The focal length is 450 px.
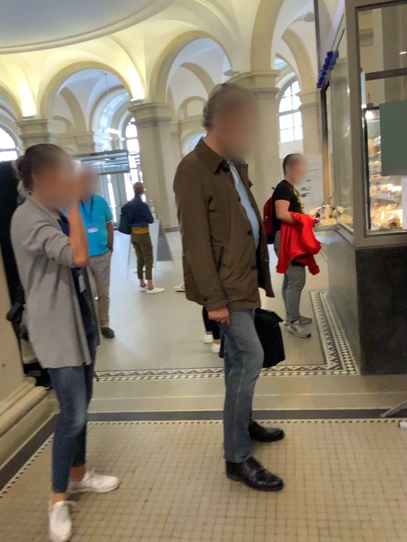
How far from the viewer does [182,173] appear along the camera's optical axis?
213 cm

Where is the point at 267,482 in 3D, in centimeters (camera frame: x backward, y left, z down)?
(-216, -30, 102)

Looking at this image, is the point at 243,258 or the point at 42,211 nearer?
the point at 42,211

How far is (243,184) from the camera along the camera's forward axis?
2289 mm

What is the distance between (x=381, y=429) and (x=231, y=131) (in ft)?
6.12

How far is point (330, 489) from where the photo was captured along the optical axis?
83.7 inches

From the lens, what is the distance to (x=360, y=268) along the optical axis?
316 cm

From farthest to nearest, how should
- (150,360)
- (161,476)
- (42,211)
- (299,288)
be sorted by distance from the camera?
(299,288), (150,360), (161,476), (42,211)

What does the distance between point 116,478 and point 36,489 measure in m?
0.43

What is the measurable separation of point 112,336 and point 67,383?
2.54 m

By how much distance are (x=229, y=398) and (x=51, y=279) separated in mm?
1037

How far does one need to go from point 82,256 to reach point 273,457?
4.85 feet

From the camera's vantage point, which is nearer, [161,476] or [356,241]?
[161,476]

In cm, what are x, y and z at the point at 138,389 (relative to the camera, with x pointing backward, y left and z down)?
(-341, 50, 91)

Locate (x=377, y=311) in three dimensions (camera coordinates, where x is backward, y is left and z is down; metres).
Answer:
(-3.15, -1.21, 0.29)

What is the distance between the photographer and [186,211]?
213cm

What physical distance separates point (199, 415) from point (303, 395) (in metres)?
0.72

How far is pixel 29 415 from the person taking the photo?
295 cm

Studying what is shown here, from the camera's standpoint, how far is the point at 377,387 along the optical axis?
3084 mm

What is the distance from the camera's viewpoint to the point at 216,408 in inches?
117

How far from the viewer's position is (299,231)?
4176mm

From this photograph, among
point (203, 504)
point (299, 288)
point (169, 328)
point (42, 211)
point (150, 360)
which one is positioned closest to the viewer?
point (42, 211)

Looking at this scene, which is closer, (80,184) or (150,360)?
(80,184)
